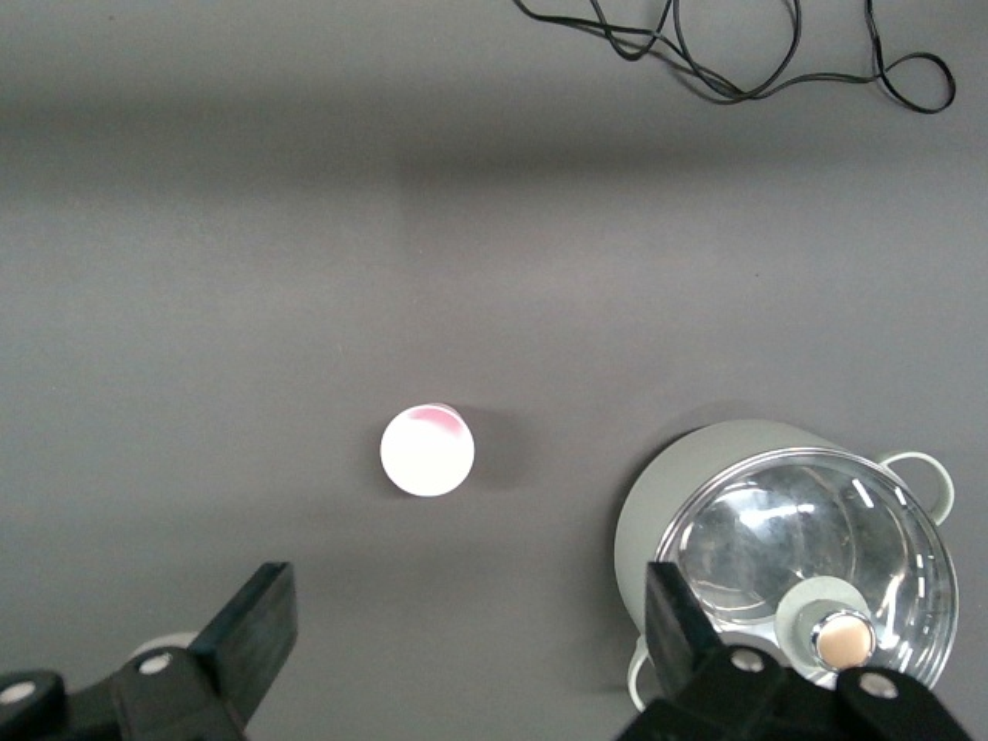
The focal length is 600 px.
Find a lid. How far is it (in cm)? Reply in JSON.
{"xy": [808, 551], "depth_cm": 55.6}
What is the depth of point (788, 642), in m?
0.421
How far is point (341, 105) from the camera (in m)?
0.558
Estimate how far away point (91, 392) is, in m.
0.571
